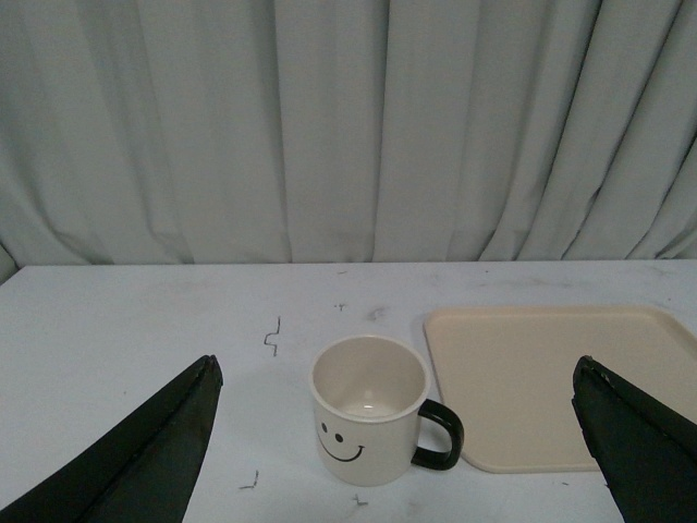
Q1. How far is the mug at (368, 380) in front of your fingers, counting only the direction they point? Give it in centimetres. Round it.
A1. 22 centimetres

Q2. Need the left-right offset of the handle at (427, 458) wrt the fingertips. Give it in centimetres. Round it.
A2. right 5 centimetres

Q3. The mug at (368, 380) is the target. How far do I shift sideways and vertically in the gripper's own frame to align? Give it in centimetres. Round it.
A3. right 1 centimetre and down 22 centimetres

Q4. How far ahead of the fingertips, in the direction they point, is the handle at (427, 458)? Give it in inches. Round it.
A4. 6 inches

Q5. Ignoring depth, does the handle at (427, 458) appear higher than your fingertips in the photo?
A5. no

